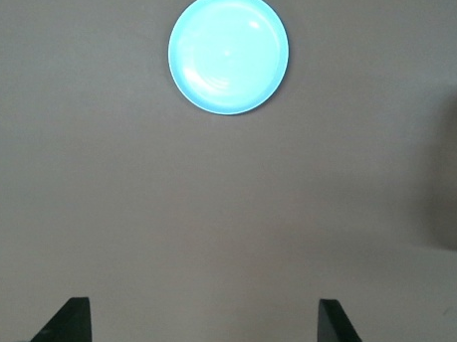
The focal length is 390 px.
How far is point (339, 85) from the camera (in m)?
0.597
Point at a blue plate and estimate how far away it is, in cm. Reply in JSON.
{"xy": [227, 52], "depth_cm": 60.0}
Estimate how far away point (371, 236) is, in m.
0.623
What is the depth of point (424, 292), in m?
0.627
